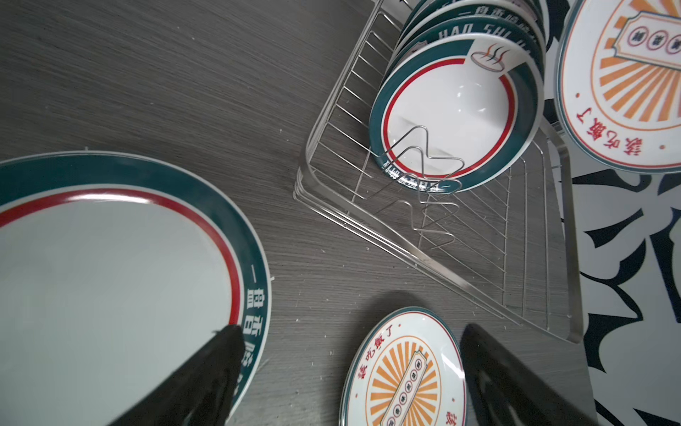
With sorted(objs, key=lambda o: o.x), would the dish rack at (483, 238) appear after or before a detection at the image's centre column? Return JSON. -> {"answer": "after"}
Is the pixel column number of the small plate at (462, 87) higher than that of the image's centre column? Return JSON. -> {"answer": "yes"}
